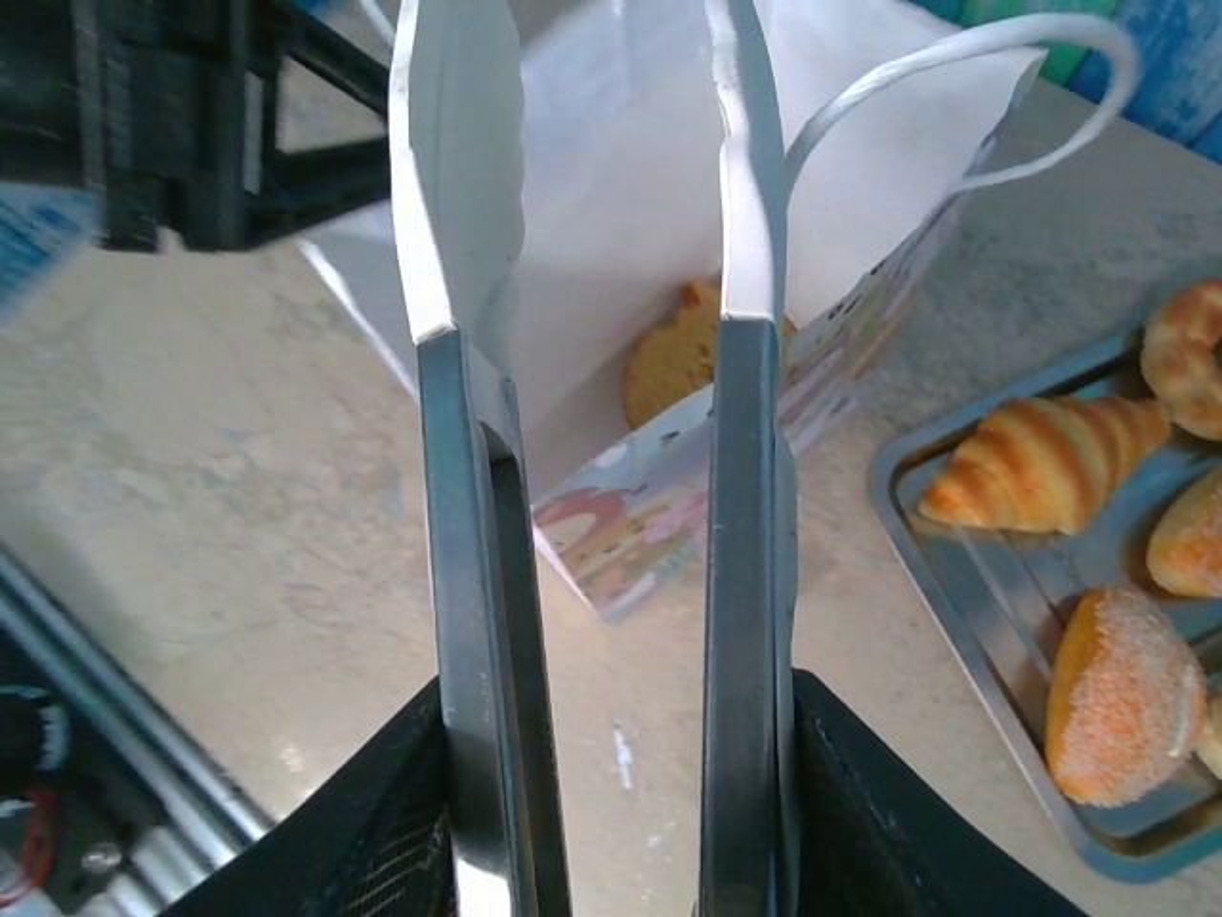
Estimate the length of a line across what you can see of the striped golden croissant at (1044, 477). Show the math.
Physical size ≈ 7.5 cm
Endpoints: (1044, 400), (1044, 532)
Size in pixels = 532 - 400 = 132 px
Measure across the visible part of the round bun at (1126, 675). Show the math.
Physical size ≈ 10.5 cm
Endpoints: (1126, 589), (1126, 801)
Size in pixels = 801 - 589 = 212 px
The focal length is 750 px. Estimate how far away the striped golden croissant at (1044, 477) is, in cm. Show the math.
Depth = focal length * physical size / size in pixels = 750 * 7.5 / 132 = 42.6 cm
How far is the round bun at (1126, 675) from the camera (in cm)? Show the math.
Depth = focal length * physical size / size in pixels = 750 * 10.5 / 212 = 37.1 cm
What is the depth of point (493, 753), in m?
0.079
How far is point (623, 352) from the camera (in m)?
0.440
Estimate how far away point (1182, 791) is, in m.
0.394
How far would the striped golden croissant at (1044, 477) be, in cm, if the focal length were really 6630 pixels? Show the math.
Depth = focal length * physical size / size in pixels = 6630 * 7.5 / 132 = 376.7 cm
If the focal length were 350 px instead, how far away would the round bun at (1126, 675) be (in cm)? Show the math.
Depth = focal length * physical size / size in pixels = 350 * 10.5 / 212 = 17.3 cm
